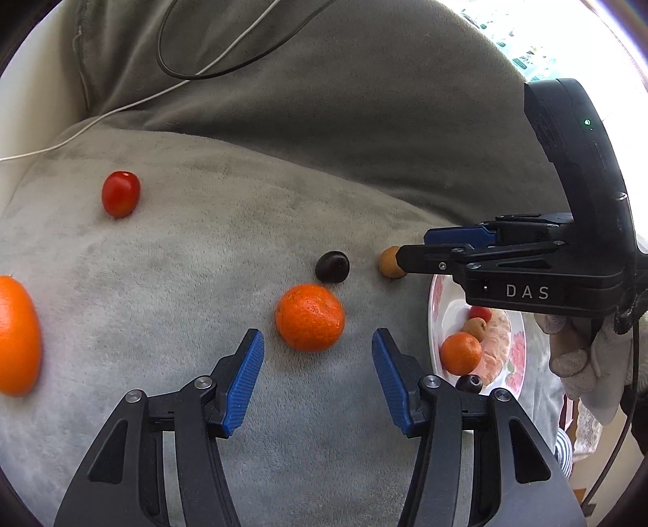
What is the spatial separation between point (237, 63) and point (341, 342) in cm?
24.0

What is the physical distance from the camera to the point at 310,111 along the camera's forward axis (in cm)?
18.3

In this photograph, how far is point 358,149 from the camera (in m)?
0.231

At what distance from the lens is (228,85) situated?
0.165 metres

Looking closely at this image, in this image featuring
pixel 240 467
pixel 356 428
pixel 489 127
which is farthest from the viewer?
pixel 489 127

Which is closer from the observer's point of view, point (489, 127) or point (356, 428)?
point (356, 428)

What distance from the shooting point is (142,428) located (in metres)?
0.048

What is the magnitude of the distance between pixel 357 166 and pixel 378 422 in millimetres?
240

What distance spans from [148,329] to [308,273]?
0.113 metres

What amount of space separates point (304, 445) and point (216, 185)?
192 mm

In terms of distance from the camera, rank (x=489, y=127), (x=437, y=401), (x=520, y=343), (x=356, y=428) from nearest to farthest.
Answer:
(x=437, y=401), (x=356, y=428), (x=489, y=127), (x=520, y=343)

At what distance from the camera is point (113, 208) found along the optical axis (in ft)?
0.404

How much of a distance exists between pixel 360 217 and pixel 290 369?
5.42 inches

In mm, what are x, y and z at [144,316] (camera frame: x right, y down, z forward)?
(-106, 29, 122)

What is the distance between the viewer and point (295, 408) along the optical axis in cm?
13.6

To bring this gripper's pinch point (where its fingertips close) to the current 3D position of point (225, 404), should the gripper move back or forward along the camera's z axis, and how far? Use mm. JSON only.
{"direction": "back", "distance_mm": 64}

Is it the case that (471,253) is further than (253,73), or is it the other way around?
(253,73)

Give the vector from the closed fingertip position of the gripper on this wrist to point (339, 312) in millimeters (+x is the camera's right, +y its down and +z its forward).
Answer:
(12, -9, 13)

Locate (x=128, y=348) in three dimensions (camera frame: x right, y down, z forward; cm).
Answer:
(-11.4, 4.8, 11.0)

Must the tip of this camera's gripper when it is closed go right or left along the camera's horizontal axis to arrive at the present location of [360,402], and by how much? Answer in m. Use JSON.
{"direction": "right", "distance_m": 0.029}

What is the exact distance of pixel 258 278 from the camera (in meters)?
0.160

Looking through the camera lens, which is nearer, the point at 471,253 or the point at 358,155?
the point at 471,253

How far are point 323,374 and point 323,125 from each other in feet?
0.672

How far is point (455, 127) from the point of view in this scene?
182 mm

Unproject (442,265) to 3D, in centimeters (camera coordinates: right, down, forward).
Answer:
(7.3, -0.2, 13.5)

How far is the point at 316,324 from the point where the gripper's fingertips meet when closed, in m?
0.005

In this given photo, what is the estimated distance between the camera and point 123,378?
0.336ft
